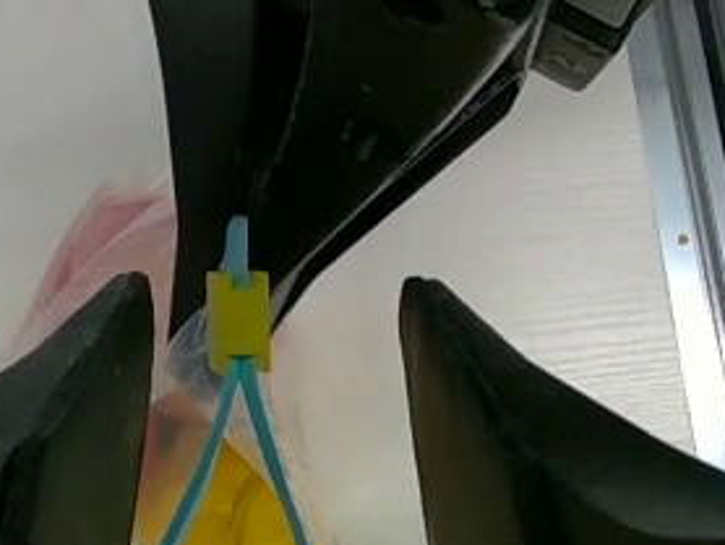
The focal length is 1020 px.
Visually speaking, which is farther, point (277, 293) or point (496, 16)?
point (277, 293)

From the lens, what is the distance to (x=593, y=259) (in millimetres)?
418

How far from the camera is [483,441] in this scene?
0.091 m

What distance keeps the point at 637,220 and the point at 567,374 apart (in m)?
0.069

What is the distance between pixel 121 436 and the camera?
0.108m

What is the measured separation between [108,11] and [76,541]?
406 millimetres

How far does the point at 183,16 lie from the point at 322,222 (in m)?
0.035

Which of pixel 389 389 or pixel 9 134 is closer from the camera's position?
pixel 389 389

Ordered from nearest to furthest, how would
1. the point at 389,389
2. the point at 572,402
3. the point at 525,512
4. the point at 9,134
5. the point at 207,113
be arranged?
the point at 525,512, the point at 572,402, the point at 207,113, the point at 389,389, the point at 9,134

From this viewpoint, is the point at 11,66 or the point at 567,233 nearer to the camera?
the point at 567,233

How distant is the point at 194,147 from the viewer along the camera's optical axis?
0.142 metres

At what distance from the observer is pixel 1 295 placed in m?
0.433

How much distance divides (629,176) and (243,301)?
0.307 meters

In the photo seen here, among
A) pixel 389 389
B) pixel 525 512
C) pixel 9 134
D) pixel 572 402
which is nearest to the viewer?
pixel 525 512

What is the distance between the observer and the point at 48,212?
17.30 inches

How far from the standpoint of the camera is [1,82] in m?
0.454

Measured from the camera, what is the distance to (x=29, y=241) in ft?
1.434

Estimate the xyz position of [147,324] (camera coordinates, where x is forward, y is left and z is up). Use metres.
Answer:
(0.134, 0.028, -0.007)

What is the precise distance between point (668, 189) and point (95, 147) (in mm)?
246

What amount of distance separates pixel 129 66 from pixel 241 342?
33.0 centimetres

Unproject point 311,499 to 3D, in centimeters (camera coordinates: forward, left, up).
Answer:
(40.8, 2.1, -8.8)

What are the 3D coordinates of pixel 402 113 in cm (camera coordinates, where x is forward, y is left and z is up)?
(11.7, -0.5, 1.8)

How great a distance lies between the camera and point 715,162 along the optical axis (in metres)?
0.424
